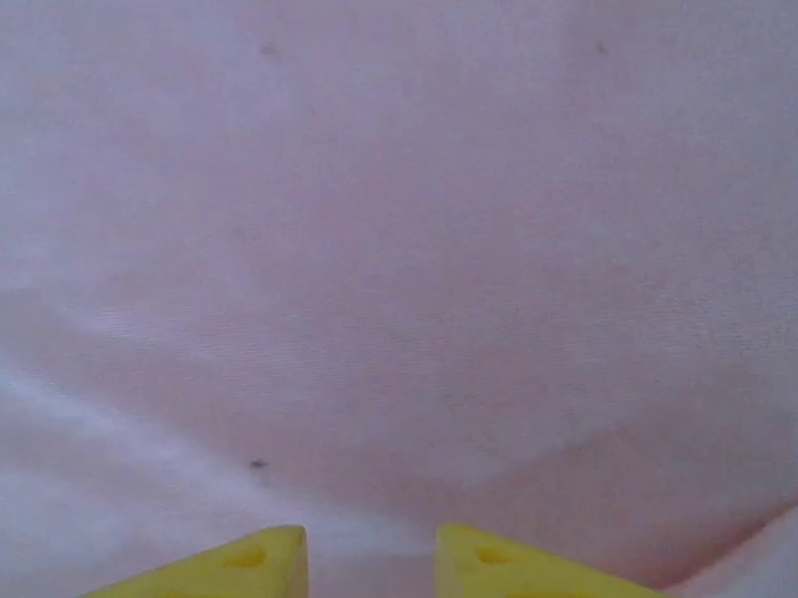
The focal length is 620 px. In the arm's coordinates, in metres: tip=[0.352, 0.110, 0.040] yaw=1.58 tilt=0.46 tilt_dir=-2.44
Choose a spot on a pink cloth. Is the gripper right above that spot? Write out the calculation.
Pink cloth: pixel (364, 245)
Spot straight below the gripper: (411, 492)
Offset right in the picture ~ -0.010 m
Offset up in the picture ~ 0.047 m
Picture right, in the arm's axes = (cos(yaw), sin(yaw)) = (cos(1.58), sin(1.58)) = (-0.009, 1.000)
Picture up, in the arm's axes = (-sin(yaw), cos(yaw)) = (-1.000, -0.009)
Move = offset right * picture right + offset up * picture up = -0.010 * (-0.009, 1.000) + 0.047 * (-1.000, -0.009) = (-0.047, -0.010) m
Goal = tip + move = (0.352, 0.110) + (-0.047, -0.010) = (0.305, 0.100) m
Length of the move = sqrt((-0.047)**2 + (-0.010)**2) = 0.048 m
Lined up (within 0.02 m)? 0.048 >= 0.02, so no
